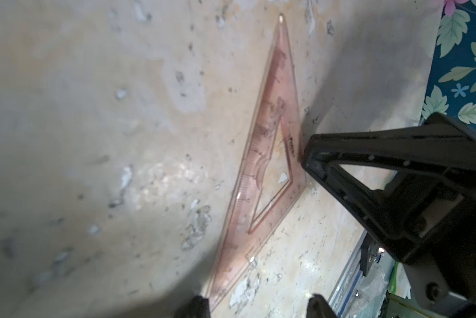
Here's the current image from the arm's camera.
**Question:** gap between jaw tips and the set square at (x=263, y=167)?
A: 5.3 centimetres
B: 1.3 centimetres
C: 3.4 centimetres
D: 2.1 centimetres
**Answer:** A

